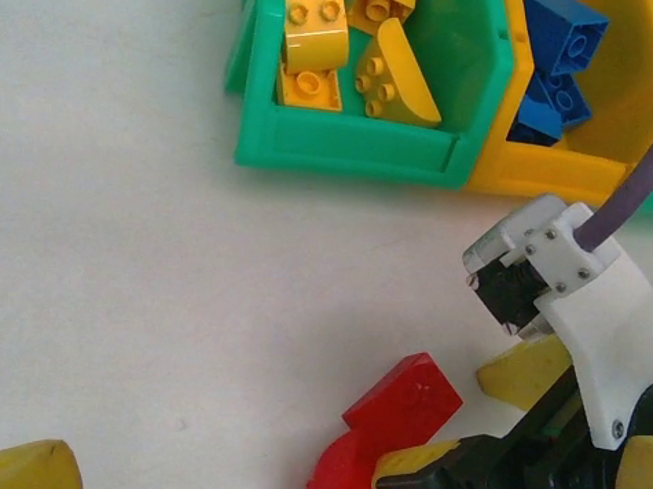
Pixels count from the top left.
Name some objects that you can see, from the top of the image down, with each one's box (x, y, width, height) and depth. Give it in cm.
yellow toy block: [355, 18, 86, 110]; 28.0 cm
yellow toy block: [278, 63, 64, 48]; 28.5 cm
blue toy block: [527, 71, 64, 57]; 34.1 cm
blue toy block: [507, 95, 55, 52]; 31.0 cm

